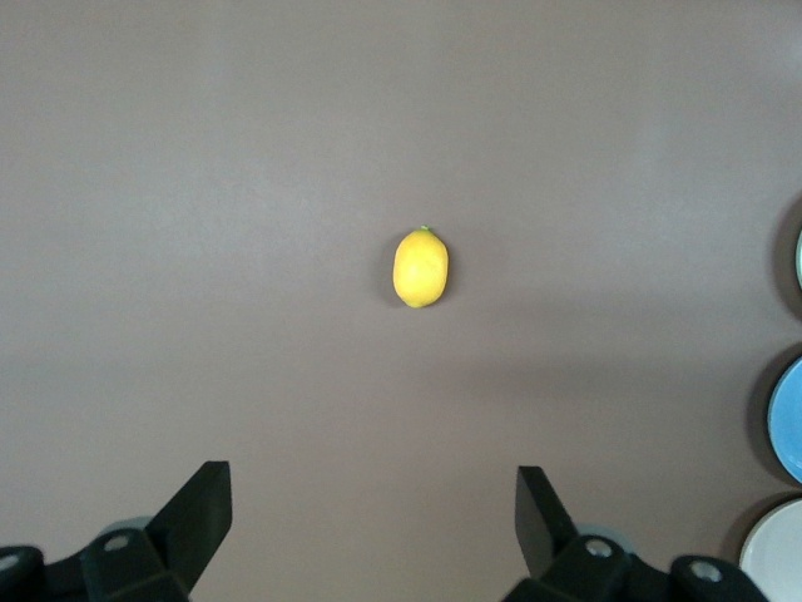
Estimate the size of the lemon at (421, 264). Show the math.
Actual span ≈ 8.8 cm
Edge pixels: (421, 227), (421, 306)
Span in the image = 306 − 227 = 79 px
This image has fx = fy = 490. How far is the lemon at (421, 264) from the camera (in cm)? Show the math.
Depth = focal length × actual span / span in the image = 490 × 8.8 / 79 = 54.6 cm
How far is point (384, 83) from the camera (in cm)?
56.8
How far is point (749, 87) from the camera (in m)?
0.564
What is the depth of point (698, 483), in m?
0.612
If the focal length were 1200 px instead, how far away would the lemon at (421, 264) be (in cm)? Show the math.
Depth = focal length × actual span / span in the image = 1200 × 8.8 / 79 = 133.7 cm
